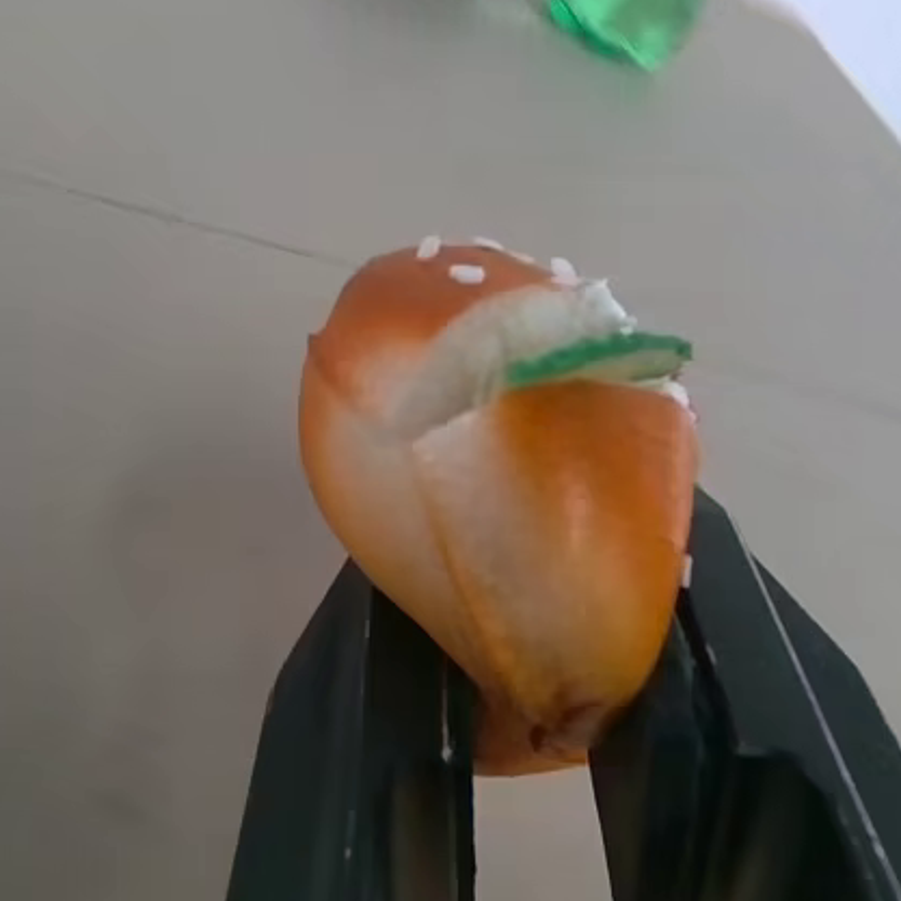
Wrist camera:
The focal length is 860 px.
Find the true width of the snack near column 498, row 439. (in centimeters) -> 2.9 centimeters
